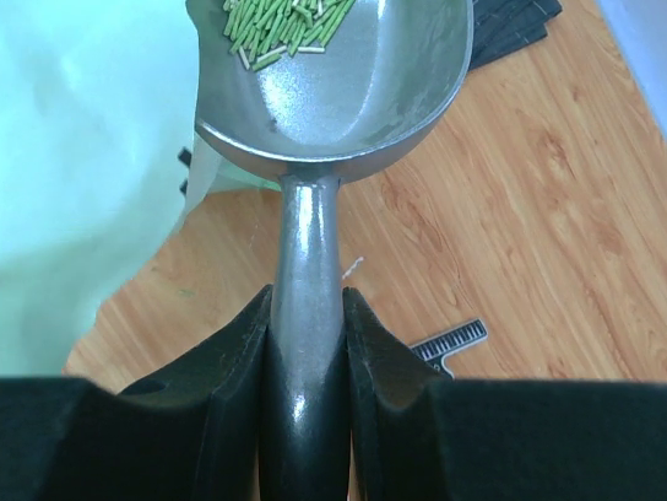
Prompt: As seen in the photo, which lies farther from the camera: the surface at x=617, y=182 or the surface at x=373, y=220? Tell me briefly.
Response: Probably the surface at x=617, y=182.

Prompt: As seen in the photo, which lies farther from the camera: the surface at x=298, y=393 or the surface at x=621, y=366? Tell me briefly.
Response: Probably the surface at x=621, y=366.

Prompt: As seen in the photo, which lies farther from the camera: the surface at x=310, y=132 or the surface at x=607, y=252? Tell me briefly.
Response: Probably the surface at x=607, y=252.

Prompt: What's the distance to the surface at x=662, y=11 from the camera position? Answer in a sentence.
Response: I'd say 49.8 cm.

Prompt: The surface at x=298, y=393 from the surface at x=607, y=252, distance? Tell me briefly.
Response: Around 51.0 cm.

